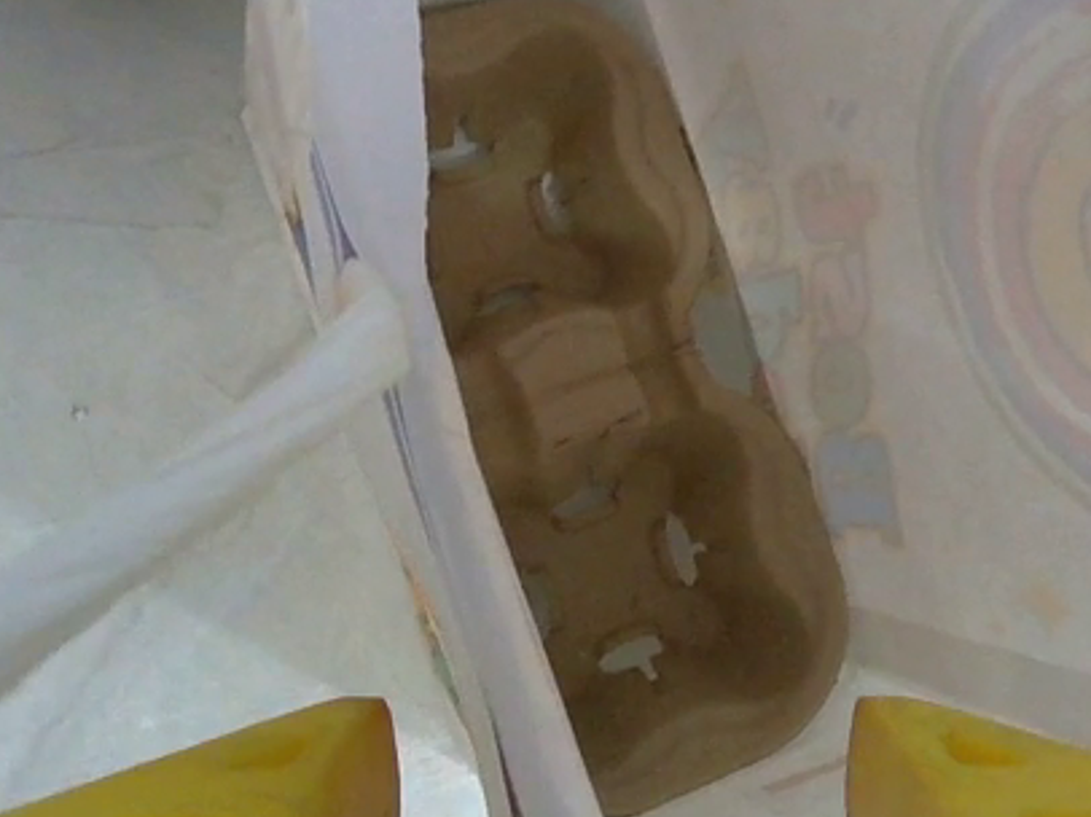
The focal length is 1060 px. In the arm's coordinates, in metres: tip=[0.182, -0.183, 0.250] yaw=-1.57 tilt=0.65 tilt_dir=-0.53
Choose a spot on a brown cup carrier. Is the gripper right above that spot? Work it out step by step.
Brown cup carrier: at (648, 493)
Where the gripper would land: (336, 546)
Error right in the image ≈ 0.087 m
Error up in the image ≈ 0.015 m
Image right, in the arm's axes = (cos(yaw), sin(yaw)) = (cos(-1.57), sin(-1.57)) = (0.001, -1.000)
Image up, in the arm's axes = (-sin(yaw), cos(yaw)) = (1.000, 0.001)
Move = error right · image right + error up · image up = 0.087 · (0.001, -1.000) + 0.015 · (1.000, 0.001) = (0.015, -0.087) m
Target = tip + move = (0.182, -0.183) + (0.015, -0.087) = (0.197, -0.270) m
Distance to move = √(0.015² + (-0.087)²) = 0.088 m
Lined up (within 0.02 m)? 0.088 ≥ 0.02, so no
